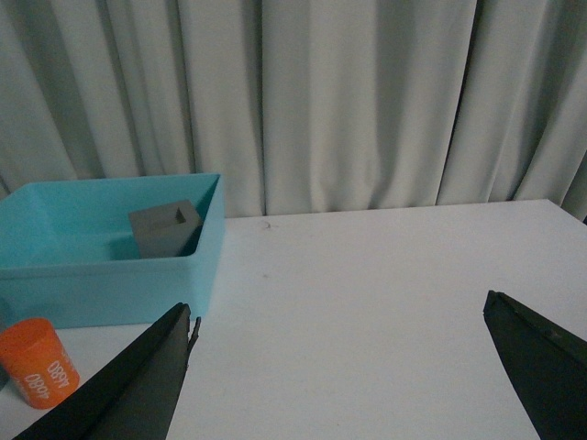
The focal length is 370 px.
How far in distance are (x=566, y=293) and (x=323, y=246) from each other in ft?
1.11

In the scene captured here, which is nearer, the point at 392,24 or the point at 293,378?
the point at 293,378

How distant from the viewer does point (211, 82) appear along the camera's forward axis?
1.750ft

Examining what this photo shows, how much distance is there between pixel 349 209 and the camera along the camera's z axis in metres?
0.69

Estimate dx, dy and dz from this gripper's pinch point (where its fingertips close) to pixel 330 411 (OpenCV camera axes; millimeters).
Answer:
(28, 159, 251)

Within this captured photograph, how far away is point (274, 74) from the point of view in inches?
20.59

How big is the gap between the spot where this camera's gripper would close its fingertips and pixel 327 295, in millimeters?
399

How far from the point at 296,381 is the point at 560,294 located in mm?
371

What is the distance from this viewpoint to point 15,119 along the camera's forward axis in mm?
531

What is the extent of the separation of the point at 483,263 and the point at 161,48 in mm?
555

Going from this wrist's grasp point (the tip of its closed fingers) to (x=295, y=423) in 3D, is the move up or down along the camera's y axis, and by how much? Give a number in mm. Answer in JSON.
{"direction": "down", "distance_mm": 165}

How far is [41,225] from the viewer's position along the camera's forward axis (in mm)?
592

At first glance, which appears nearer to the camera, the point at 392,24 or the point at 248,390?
the point at 248,390

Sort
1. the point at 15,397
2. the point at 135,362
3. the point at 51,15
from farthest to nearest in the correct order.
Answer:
the point at 51,15, the point at 15,397, the point at 135,362

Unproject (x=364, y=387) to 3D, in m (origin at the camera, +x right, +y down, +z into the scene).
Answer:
(0.072, 0.167, 0.373)

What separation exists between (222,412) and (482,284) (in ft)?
1.23

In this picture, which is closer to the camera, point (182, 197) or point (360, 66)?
point (360, 66)

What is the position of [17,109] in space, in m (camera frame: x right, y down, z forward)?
(-0.400, -0.167, 0.524)

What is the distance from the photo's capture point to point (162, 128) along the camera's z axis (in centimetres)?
56.4

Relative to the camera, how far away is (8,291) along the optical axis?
1.334 ft

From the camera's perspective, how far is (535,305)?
1.521 feet

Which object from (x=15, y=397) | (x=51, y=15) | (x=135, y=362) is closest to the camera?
(x=135, y=362)

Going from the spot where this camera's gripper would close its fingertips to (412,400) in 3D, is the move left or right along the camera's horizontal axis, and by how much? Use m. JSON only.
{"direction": "right", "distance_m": 0.109}

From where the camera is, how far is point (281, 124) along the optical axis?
0.57 metres

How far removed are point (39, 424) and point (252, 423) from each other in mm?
322

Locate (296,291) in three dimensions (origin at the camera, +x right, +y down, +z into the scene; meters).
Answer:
(0.004, 0.092, 0.500)

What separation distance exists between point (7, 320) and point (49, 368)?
14.9cm
